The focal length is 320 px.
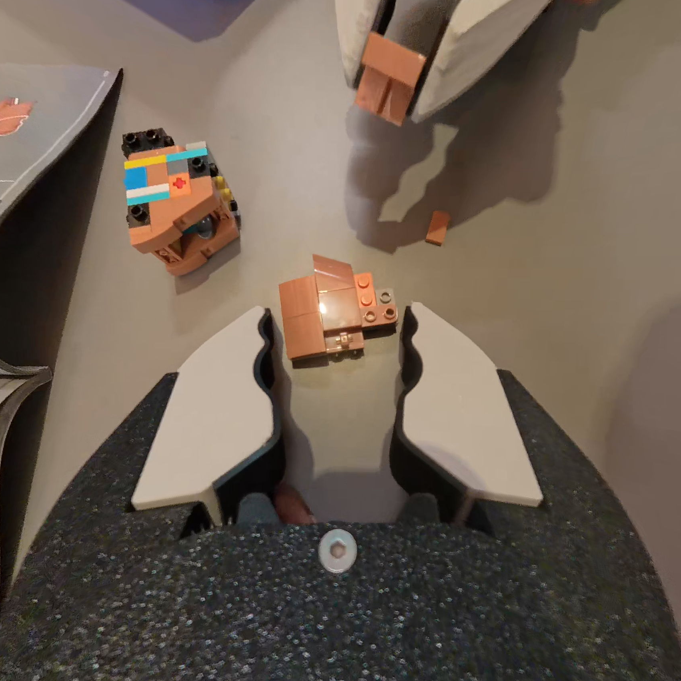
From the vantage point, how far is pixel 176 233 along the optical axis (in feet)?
0.40

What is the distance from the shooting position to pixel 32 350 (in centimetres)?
14.3

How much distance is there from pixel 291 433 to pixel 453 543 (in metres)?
0.09

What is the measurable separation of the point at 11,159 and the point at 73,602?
0.17 m

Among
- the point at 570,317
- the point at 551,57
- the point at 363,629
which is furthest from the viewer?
the point at 551,57

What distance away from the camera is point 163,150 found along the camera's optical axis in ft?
0.41

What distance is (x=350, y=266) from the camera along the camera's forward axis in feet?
0.49

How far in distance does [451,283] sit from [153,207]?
12.7 cm

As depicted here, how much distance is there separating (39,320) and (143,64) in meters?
0.15

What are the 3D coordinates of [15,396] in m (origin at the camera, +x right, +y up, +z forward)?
(-0.125, -0.021, 0.125)

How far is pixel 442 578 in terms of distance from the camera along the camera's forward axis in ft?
0.16

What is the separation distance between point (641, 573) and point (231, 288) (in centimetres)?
15.0

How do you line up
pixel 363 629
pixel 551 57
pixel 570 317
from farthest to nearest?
pixel 551 57, pixel 570 317, pixel 363 629

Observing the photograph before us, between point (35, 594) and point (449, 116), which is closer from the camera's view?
point (35, 594)

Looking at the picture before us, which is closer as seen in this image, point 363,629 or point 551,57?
point 363,629

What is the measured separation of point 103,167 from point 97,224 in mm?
32

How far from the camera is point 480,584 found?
4.7cm

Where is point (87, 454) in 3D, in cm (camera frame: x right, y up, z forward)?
(-10.5, -4.6, 13.5)

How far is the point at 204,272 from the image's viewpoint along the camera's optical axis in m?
0.15

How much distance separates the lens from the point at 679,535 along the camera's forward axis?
5.03 inches

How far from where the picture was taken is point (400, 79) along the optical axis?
85 mm

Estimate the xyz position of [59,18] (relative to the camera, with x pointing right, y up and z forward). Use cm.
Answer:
(-15.9, 18.4, 17.7)

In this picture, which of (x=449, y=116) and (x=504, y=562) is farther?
(x=449, y=116)
